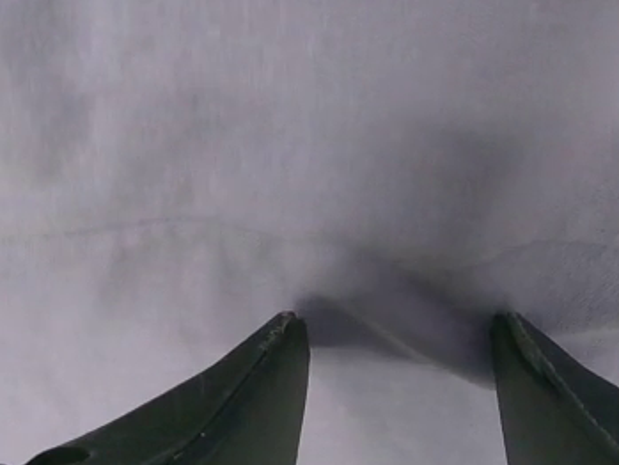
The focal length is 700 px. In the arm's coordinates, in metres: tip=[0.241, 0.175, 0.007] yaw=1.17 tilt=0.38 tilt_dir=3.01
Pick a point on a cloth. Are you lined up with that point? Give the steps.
Cloth: pixel (180, 75)
Going straight down, the gripper lands at: (397, 329)
Error right in the picture ≈ -0.038 m
Error up in the picture ≈ 0.056 m
Picture right, in the arm's axes = (cos(yaw), sin(yaw)) = (cos(1.17), sin(1.17)) = (0.390, 0.921)
Picture up, in the arm's axes = (-sin(yaw), cos(yaw)) = (-0.921, 0.390)
Move = error right × picture right + error up × picture up = -0.038 × (0.390, 0.921) + 0.056 × (-0.921, 0.390) = (-0.066, -0.013) m
New position = tip + move = (0.241, 0.175) + (-0.066, -0.013) = (0.175, 0.162) m
Length of the move = √((-0.066)² + (-0.013)²) = 0.067 m
Lined up (within 0.02 m)? 0.067 ≥ 0.02, so no
